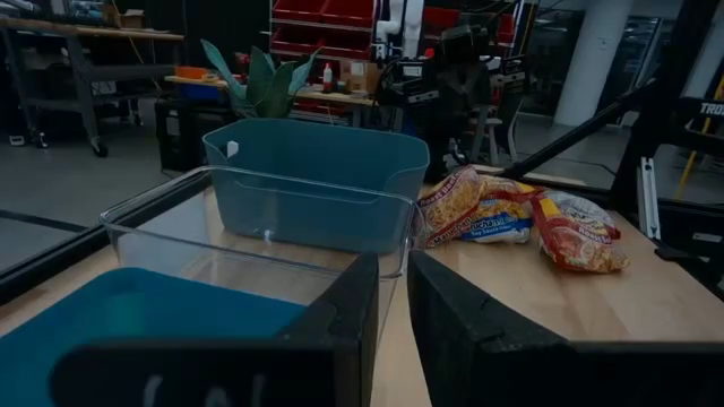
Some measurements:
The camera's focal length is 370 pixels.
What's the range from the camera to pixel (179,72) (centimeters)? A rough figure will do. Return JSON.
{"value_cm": 316}

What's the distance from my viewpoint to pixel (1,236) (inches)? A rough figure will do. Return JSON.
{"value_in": 76}

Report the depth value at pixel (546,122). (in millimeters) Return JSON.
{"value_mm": 4876}

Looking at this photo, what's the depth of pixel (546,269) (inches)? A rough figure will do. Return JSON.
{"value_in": 18}

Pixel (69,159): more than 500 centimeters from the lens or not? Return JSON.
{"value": false}

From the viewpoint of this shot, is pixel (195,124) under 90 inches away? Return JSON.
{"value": false}

